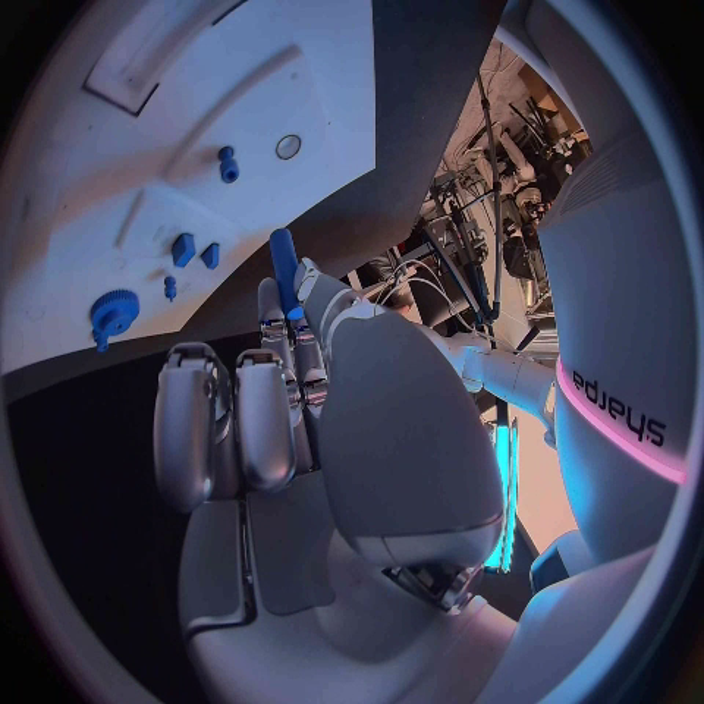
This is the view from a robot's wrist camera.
Query: Checking: how far is pixel (x=333, y=150) from pixel (x=342, y=251)? (in centimeters) Number only.
Result: 29.0
Query: So how far is pixel (x=374, y=182) from pixel (x=421, y=191)? (in centimeters) Number only.
Result: 14.9
Query: Relative to pixel (x=222, y=156), how far back does pixel (x=361, y=135) sit? (in centimeters) Number only.
Result: 5.8
Query: Determine whether pixel (x=361, y=206) is positioned farther from the camera than pixel (x=342, y=251). Answer yes or no.
Result: No
Query: Find the difference in distance from the camera, pixel (x=374, y=182) versus pixel (x=333, y=150). (in centimeters) Number only.
Result: 9.0
Query: Estimate the camera's range to pixel (x=421, y=191). (in centimeters) Number only.
Result: 33.0
